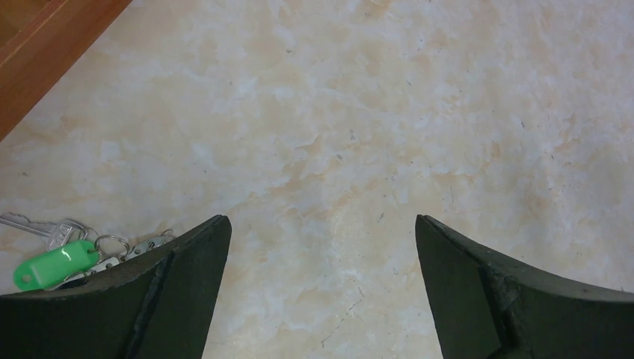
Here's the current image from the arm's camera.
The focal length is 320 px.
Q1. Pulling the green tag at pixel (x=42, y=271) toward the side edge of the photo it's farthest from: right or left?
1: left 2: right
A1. 2

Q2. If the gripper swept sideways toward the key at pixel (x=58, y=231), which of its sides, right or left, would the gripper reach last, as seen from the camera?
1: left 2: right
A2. 1

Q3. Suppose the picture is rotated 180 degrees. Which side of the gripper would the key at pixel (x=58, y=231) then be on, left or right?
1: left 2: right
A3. 2

